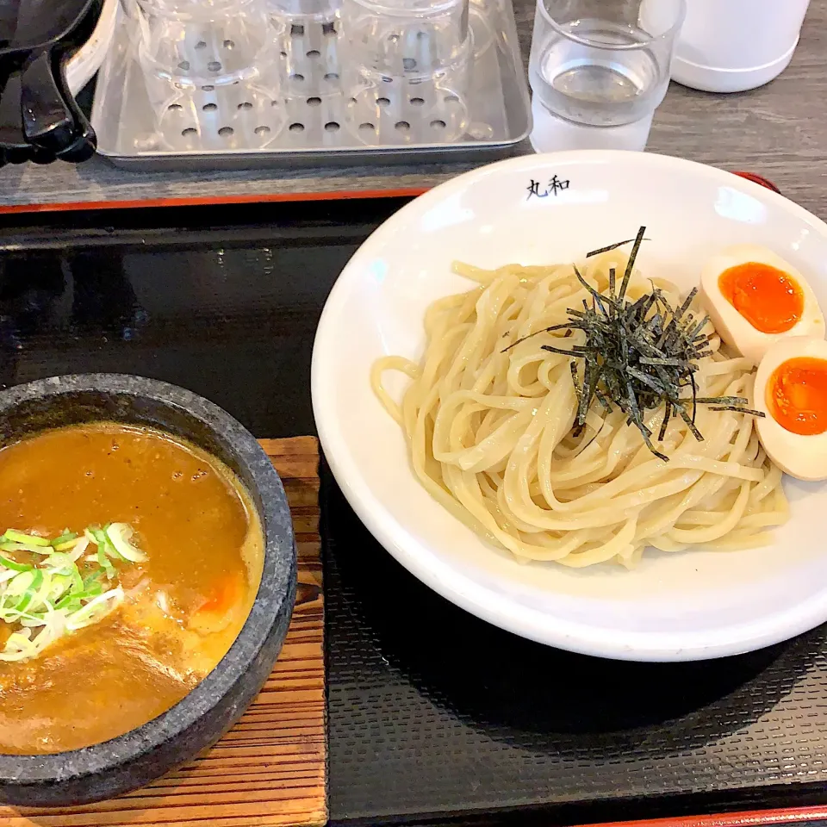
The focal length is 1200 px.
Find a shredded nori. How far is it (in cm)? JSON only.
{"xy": [640, 356], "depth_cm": 42.9}
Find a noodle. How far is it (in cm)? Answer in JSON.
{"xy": [536, 444], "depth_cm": 44.7}
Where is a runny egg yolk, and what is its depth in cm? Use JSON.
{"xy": [763, 295], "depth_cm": 46.8}
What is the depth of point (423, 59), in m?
0.609
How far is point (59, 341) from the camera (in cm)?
49.8
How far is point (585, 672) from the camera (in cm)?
41.4
